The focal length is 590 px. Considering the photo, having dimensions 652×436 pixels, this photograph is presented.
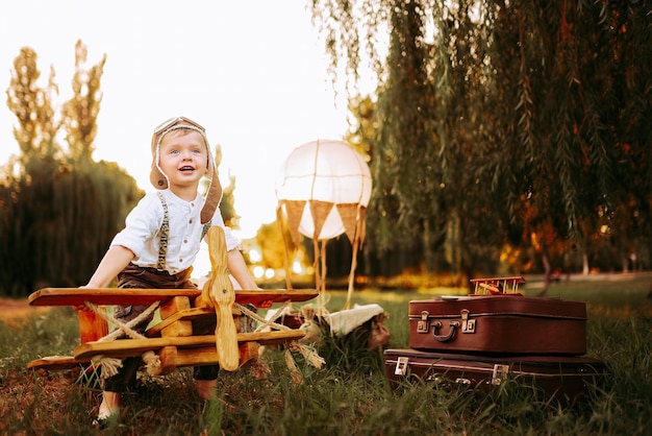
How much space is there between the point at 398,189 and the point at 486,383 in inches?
122

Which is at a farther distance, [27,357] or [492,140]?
[492,140]

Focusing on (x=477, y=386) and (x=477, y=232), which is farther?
(x=477, y=232)

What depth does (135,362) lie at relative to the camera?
236 cm

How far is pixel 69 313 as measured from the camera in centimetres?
698

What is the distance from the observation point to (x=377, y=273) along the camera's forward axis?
1697 centimetres

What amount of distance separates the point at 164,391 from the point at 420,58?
319 centimetres

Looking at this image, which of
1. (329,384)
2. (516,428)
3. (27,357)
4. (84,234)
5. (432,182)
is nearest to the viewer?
(516,428)

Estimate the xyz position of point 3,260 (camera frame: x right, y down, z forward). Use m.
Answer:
(-5.62, 0.73, 10.34)

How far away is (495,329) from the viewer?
2.70 m

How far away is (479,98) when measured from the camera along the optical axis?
4.47 metres

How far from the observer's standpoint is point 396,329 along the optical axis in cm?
502

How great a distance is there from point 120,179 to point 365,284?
9589 mm

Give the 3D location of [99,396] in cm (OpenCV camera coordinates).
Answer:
(-102, 80, 267)

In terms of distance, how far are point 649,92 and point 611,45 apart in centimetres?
48

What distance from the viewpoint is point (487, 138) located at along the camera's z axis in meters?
4.66

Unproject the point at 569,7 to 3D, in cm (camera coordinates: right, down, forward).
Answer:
(151, -131, 369)

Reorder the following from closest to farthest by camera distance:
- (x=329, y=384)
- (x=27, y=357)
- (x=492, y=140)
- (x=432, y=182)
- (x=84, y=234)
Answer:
(x=329, y=384)
(x=27, y=357)
(x=492, y=140)
(x=432, y=182)
(x=84, y=234)

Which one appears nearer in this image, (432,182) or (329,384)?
(329,384)

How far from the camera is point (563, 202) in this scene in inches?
170

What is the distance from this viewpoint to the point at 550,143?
12.7 ft

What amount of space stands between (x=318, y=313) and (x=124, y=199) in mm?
7810

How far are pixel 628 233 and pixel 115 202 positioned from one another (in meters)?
8.23
